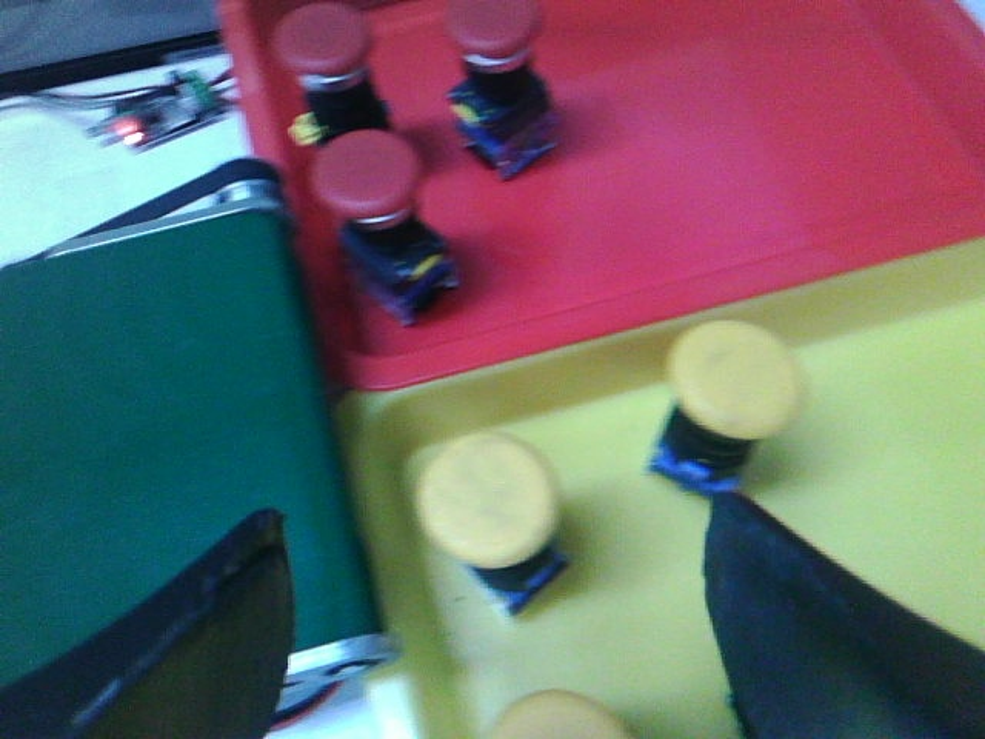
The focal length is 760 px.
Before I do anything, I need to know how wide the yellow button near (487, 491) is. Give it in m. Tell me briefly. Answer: About 0.038 meters across.
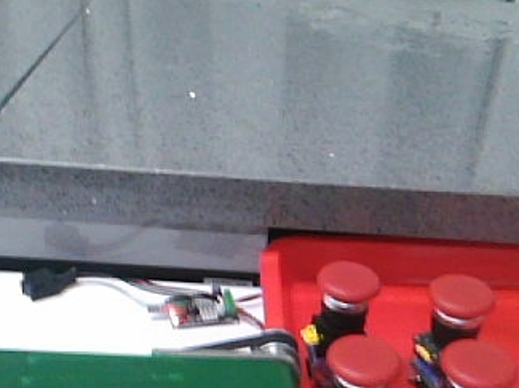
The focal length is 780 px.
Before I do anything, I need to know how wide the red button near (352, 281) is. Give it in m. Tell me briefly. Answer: About 0.036 meters across.
